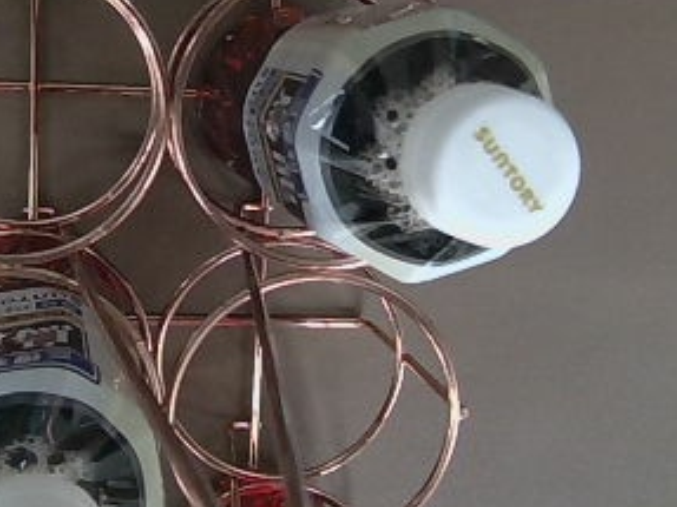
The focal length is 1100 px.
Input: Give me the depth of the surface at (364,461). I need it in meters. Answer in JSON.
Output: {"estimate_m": 0.449}
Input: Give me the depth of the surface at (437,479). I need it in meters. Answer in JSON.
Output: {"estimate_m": 0.438}
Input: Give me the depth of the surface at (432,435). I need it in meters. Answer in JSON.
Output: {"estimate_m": 0.451}
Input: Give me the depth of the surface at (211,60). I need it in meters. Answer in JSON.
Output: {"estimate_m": 0.395}
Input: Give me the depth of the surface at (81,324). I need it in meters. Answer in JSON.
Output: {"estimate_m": 0.308}
